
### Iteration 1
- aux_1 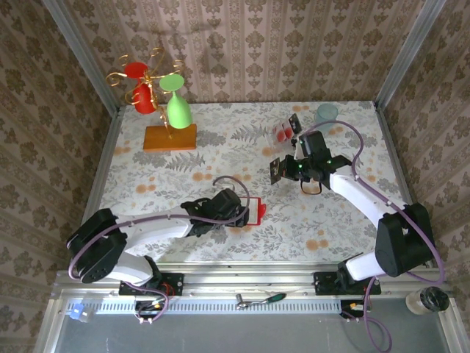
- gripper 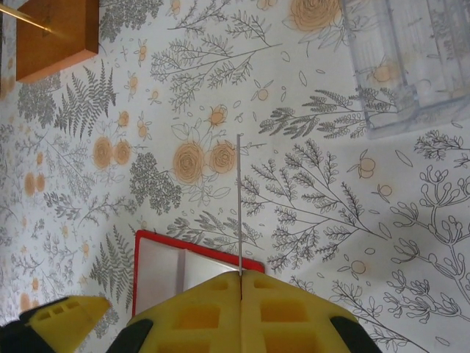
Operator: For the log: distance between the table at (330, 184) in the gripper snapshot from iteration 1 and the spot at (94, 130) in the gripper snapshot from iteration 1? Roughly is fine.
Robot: approx. 31 centimetres

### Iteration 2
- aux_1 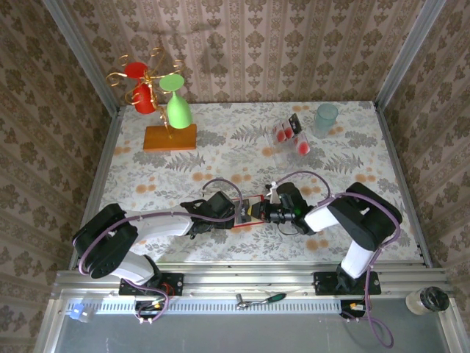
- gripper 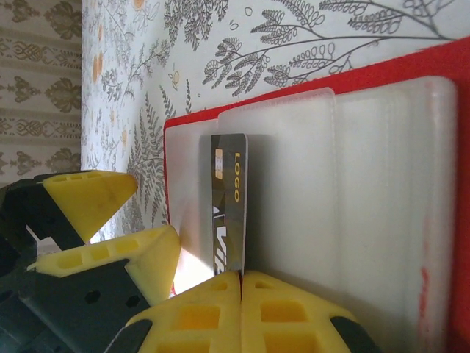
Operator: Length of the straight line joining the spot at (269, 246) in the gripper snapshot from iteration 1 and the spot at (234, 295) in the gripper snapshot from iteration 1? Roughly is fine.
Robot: approx. 16 centimetres
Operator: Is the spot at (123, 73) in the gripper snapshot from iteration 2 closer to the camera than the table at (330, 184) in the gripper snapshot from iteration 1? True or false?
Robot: false
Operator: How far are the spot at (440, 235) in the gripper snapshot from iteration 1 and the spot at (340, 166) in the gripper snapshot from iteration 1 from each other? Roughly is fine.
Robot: approx. 7 centimetres
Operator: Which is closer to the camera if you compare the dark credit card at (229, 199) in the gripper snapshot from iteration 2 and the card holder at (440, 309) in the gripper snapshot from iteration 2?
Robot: the card holder
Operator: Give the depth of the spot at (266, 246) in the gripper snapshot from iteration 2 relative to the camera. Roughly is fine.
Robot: approx. 10 centimetres
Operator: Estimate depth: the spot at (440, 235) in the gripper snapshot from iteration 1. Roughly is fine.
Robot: approx. 17 centimetres
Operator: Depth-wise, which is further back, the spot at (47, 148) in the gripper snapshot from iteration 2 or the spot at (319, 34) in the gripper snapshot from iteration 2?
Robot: the spot at (47, 148) in the gripper snapshot from iteration 2
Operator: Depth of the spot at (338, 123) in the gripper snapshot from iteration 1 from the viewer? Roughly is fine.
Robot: approx. 20 centimetres
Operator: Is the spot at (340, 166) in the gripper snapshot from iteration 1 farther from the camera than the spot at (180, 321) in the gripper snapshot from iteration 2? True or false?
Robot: true
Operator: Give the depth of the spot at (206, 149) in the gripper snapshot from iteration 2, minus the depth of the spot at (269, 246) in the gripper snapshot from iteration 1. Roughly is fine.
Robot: -10 centimetres
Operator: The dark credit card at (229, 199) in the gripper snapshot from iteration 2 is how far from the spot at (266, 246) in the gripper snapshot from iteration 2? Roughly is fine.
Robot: approx. 2 centimetres
